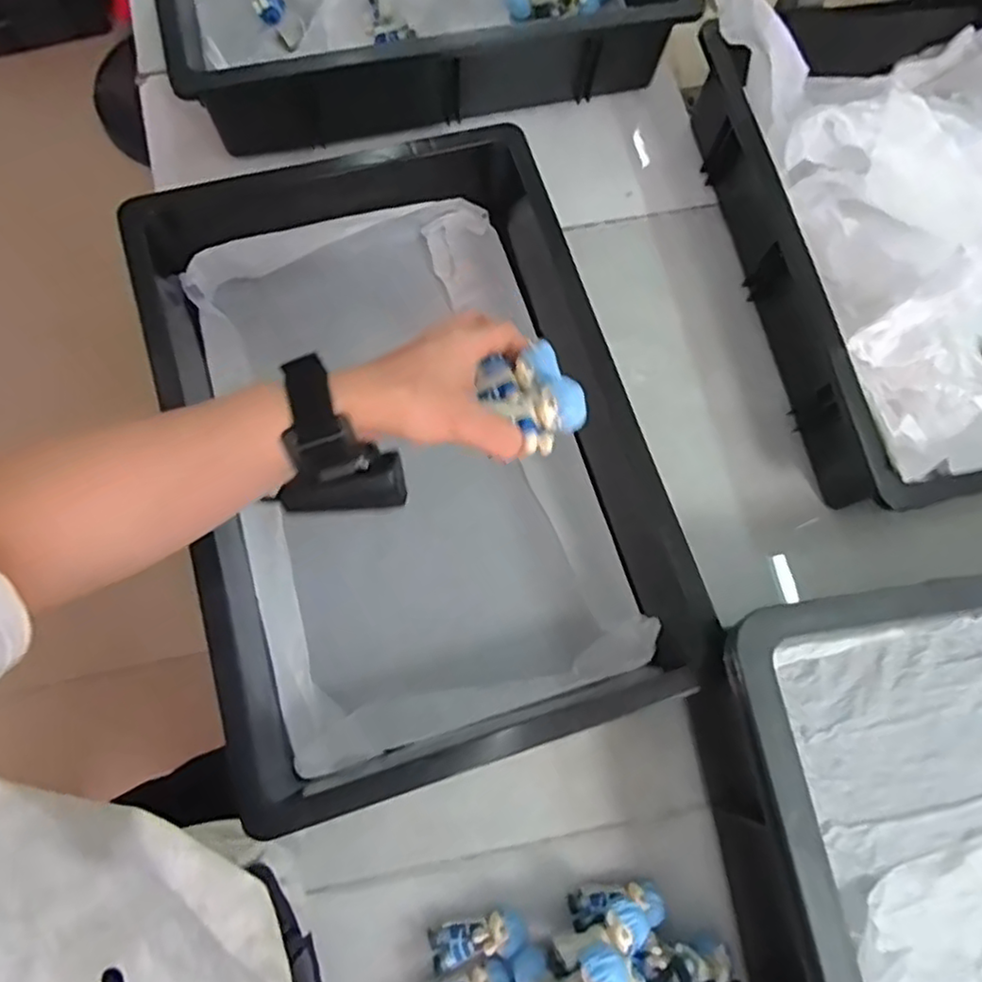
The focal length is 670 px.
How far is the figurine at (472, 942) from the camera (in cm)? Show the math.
Edge pixels: (431, 951), (527, 928)
True size: about 6.2 cm
Size in pixels = sqrt((527 - 431)^2 + (951 - 928)^2) = 99 px
Distance from the camera = focal length * true size / size in pixels = 670 * 6.2 / 99 = 42.0 cm
